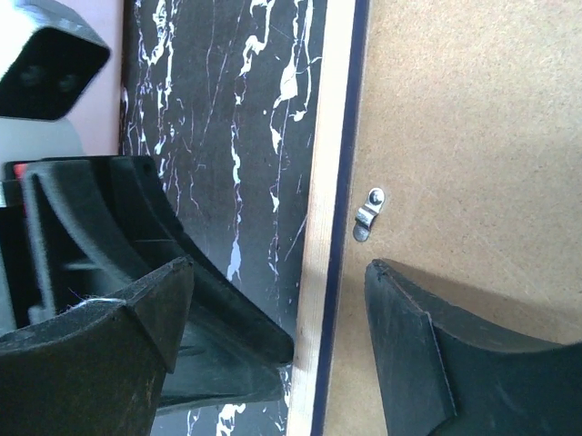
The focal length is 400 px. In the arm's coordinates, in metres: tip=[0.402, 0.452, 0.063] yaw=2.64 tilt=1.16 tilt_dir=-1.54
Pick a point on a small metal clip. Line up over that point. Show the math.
Small metal clip: pixel (368, 211)
Spot straight below the gripper: (327, 264)
Gap right in the picture ≈ 0.019 m
Gap up in the picture ≈ 0.022 m
Picture right, in the arm's axes = (cos(yaw), sin(yaw)) = (cos(2.64), sin(2.64)) = (-0.877, 0.481)
Picture up, in the arm's axes = (-sin(yaw), cos(yaw)) = (-0.481, -0.877)
Move = gap right × picture right + gap up × picture up = 0.019 × (-0.877, 0.481) + 0.022 × (-0.481, -0.877) = (-0.027, -0.010) m
New position = tip + move = (0.402, 0.452) + (-0.027, -0.010) = (0.375, 0.442) m
Distance to move = √((-0.027)² + (-0.010)²) = 0.029 m
Lined up before moving (within 0.02 m)? 0.029 ≥ 0.02, so no
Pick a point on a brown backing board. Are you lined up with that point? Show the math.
Brown backing board: pixel (518, 145)
Spot straight below the gripper: (327, 264)
Gap right in the picture ≈ 0.075 m
Gap up in the picture ≈ 0.039 m
Picture right, in the arm's axes = (cos(yaw), sin(yaw)) = (cos(2.64), sin(2.64)) = (-0.877, 0.481)
Picture up, in the arm's axes = (-sin(yaw), cos(yaw)) = (-0.481, -0.877)
Move = gap right × picture right + gap up × picture up = 0.075 × (-0.877, 0.481) + 0.039 × (-0.481, -0.877) = (-0.085, 0.002) m
New position = tip + move = (0.402, 0.452) + (-0.085, 0.002) = (0.317, 0.454) m
Distance to move = √((-0.085)² + 0.002²) = 0.085 m
Lined up (within 0.02 m)? 0.085 ≥ 0.02, so no
